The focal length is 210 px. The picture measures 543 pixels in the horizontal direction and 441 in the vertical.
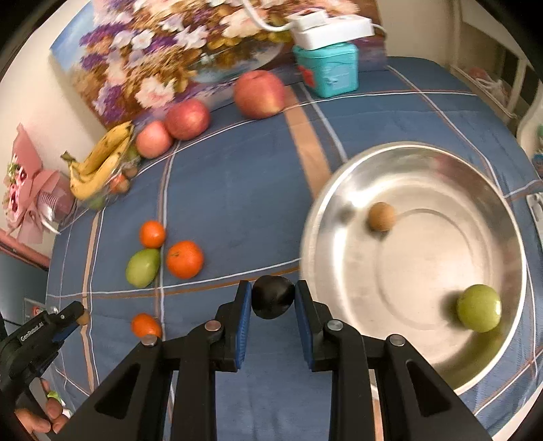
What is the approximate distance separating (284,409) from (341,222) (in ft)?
0.58

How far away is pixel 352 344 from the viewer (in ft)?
0.21

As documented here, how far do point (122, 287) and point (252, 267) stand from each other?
0.21 meters

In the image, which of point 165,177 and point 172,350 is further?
point 165,177

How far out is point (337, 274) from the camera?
16.5cm

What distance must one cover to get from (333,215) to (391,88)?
0.27 meters

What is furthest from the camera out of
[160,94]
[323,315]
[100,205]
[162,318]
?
[100,205]

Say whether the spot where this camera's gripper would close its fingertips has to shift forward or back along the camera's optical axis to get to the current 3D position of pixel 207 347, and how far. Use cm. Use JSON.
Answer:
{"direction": "back", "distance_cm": 6.6}

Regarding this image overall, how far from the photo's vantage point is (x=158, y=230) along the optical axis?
227 mm

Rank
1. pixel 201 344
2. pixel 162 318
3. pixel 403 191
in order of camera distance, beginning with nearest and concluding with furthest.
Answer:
1. pixel 201 344
2. pixel 403 191
3. pixel 162 318

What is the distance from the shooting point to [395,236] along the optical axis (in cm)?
16.6

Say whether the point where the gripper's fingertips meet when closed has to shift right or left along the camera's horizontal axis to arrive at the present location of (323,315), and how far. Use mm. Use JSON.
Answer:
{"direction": "right", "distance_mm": 23}

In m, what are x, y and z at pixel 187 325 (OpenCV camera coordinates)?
(-0.086, 0.097, 0.190)

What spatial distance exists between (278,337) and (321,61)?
1.074ft

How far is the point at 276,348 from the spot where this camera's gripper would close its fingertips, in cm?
7.0

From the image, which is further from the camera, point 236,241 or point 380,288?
point 236,241

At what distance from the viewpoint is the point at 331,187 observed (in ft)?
0.55

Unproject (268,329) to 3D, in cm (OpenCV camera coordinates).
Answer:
(-0.2, 8.4, 16.8)

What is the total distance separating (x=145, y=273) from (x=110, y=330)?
5.48 inches

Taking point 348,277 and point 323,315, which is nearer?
point 323,315

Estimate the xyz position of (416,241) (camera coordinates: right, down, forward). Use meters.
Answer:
(0.134, 0.008, 0.157)

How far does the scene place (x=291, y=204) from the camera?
0.20 metres

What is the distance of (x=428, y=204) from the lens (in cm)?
16.3

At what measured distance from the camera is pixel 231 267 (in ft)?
0.66

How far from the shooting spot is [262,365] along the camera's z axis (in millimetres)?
156

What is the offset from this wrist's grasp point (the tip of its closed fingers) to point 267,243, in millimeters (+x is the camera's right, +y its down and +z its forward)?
(-4, -27, 70)

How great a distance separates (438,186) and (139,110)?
492 mm
